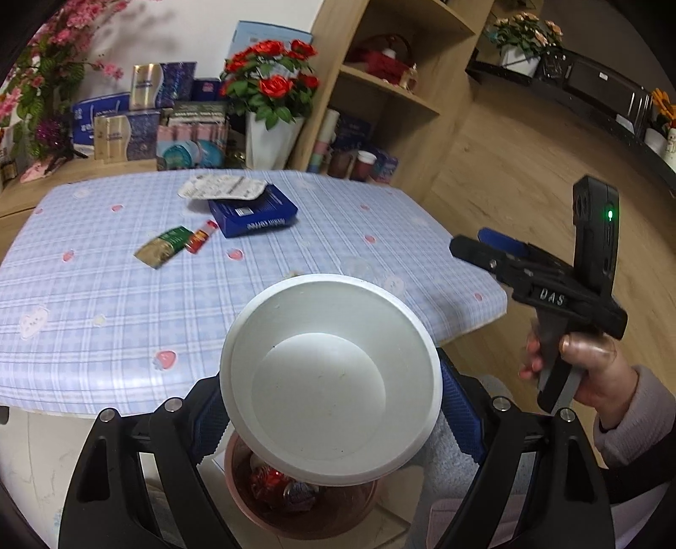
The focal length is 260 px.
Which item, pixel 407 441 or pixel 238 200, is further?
pixel 238 200

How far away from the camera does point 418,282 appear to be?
50.9 cm

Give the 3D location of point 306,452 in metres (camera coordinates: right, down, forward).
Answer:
(-0.011, 0.066, 0.085)

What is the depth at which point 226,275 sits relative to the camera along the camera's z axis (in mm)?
361

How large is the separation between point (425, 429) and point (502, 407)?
0.03m

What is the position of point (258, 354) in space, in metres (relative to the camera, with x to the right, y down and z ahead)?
(-0.032, 0.031, 0.102)

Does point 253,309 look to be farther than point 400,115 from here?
No

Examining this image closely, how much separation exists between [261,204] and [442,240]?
20.40 inches

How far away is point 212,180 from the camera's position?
17.46 inches

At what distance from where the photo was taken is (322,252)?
47.6 cm

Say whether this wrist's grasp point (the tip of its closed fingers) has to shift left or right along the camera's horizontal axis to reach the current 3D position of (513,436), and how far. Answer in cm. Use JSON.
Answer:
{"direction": "right", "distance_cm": 5.3}

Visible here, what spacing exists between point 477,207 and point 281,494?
1021mm

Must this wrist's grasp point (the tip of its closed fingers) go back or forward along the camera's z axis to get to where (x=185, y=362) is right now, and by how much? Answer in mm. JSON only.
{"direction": "forward", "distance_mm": 117}

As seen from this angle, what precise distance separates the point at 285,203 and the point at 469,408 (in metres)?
0.47

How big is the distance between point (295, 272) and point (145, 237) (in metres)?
0.28

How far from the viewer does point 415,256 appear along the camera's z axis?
581 millimetres

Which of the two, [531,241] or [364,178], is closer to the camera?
[531,241]

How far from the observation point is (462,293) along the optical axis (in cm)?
53.8

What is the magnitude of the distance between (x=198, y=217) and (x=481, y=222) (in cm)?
84.1

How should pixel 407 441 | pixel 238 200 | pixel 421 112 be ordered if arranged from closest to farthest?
pixel 407 441 < pixel 238 200 < pixel 421 112

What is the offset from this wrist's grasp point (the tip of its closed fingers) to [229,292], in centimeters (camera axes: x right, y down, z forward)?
(-14.9, -1.9, 21.1)

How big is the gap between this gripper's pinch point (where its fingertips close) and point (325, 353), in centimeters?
1.6

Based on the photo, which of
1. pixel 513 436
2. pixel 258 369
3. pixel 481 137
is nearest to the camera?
pixel 513 436

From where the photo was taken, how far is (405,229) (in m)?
0.68

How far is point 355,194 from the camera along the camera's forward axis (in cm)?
73.7

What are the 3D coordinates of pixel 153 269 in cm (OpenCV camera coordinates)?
(-27.2, -1.6, 31.8)

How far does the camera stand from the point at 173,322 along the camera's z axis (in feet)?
0.91
